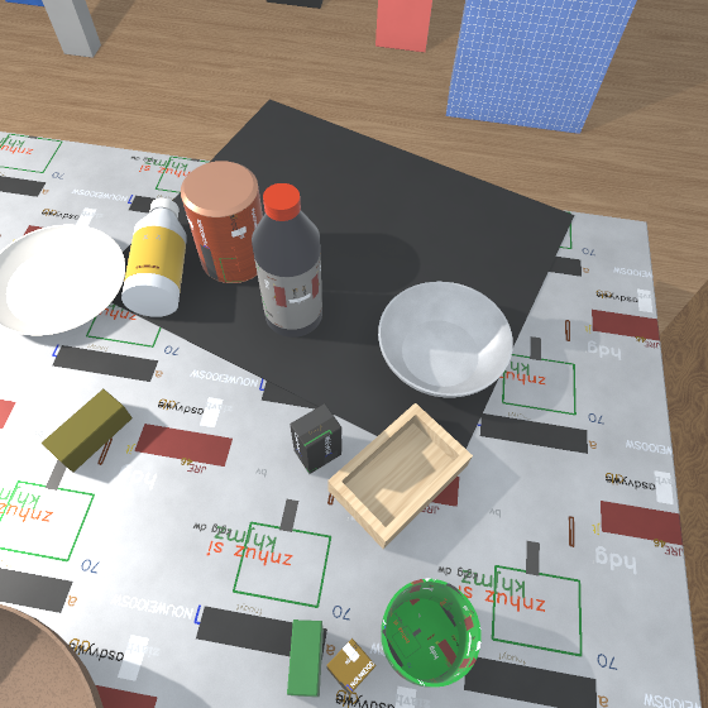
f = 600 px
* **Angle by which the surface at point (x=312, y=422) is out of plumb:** 90°
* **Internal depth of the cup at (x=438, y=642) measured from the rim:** 5 centimeters
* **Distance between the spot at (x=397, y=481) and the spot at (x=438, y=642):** 13 centimeters
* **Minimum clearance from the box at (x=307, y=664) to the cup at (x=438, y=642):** 4 centimeters
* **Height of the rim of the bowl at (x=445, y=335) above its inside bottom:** 3 centimeters
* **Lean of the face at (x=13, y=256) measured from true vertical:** 53°
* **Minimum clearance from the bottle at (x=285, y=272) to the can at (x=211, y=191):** 3 centimeters
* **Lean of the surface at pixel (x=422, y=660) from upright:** 90°
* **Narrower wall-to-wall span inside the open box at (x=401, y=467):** 5 centimeters
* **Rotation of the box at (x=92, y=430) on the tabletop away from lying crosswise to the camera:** 52°
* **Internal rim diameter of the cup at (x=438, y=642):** 7 centimeters
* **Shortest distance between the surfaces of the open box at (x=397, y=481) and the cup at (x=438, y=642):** 4 centimeters
